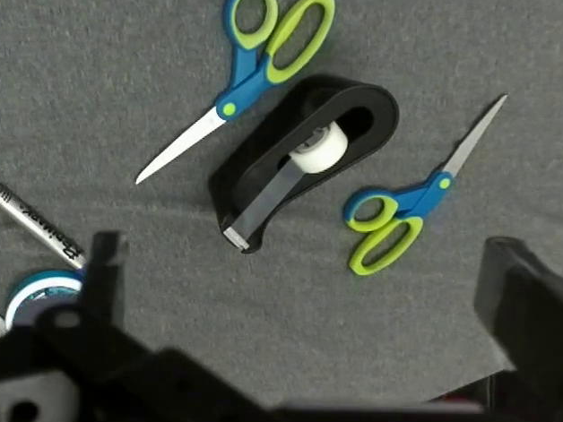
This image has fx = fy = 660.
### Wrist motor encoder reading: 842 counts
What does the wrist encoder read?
The wrist motor encoder reads 842 counts.

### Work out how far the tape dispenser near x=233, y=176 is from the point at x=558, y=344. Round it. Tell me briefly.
That's roughly 0.39 m.

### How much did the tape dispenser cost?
Can't tell from a photo

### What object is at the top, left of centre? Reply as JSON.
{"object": "scissors"}

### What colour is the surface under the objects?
Dark grey

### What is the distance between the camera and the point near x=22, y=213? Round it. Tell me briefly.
Estimated at 0.48 m.

